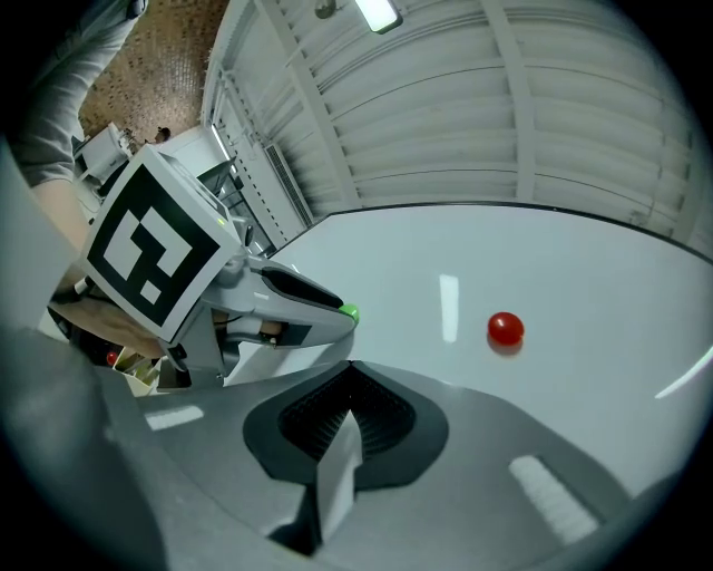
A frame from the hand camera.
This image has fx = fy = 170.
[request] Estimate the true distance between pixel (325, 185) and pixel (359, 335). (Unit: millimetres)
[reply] I'd say 2390mm.
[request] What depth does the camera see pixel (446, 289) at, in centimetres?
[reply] The depth is 16.2cm.
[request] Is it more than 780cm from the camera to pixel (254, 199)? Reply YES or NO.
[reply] NO
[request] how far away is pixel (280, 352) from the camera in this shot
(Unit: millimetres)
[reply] Its depth is about 185mm.
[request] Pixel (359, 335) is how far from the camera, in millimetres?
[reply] Maybe 165mm.
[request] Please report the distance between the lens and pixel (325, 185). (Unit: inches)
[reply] 82.5in from the camera.
